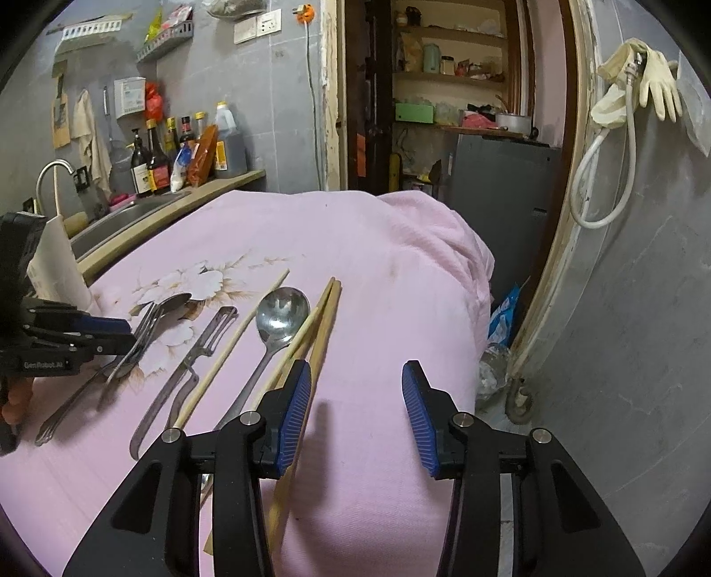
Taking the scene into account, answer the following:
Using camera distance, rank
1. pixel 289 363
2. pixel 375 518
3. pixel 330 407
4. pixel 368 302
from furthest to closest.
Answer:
pixel 368 302 → pixel 289 363 → pixel 330 407 → pixel 375 518

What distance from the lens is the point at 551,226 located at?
0.686 metres

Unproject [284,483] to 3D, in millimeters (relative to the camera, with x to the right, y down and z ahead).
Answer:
(-33, 89, 105)

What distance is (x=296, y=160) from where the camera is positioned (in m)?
0.735

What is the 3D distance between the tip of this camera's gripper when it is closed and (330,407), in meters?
0.036

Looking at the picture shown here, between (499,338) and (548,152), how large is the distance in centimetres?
79.0

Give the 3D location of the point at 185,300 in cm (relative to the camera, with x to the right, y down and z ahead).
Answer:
(-16.0, 0.4, 22.8)

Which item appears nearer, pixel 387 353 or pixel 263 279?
pixel 387 353

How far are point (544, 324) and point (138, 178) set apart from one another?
149.5 centimetres

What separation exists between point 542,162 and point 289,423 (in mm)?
1182

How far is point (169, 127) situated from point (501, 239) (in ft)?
4.582

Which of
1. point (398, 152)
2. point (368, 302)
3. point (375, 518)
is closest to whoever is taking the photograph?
point (375, 518)

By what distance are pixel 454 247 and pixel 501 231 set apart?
88.5 cm

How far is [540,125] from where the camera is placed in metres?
1.041

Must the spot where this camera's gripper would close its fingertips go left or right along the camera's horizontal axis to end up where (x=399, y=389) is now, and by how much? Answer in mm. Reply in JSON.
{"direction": "right", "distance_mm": 27}

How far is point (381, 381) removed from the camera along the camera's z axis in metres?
0.161

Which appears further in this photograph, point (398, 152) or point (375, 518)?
point (398, 152)

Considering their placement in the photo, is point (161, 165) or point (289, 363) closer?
point (289, 363)

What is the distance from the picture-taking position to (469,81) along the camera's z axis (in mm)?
1306

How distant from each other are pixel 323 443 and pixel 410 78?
211.2cm

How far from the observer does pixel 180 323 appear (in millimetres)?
210

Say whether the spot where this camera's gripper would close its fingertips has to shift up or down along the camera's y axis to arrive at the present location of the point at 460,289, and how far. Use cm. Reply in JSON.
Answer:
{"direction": "up", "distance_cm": 4.3}

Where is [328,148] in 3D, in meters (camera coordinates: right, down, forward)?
(-0.068, -0.419, 0.693)

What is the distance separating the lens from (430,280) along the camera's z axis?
243mm

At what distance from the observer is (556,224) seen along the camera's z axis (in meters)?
0.647

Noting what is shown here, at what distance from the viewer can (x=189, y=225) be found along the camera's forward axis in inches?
15.69

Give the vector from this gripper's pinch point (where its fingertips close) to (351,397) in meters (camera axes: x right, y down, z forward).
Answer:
(-0.002, 0.023, 0.024)
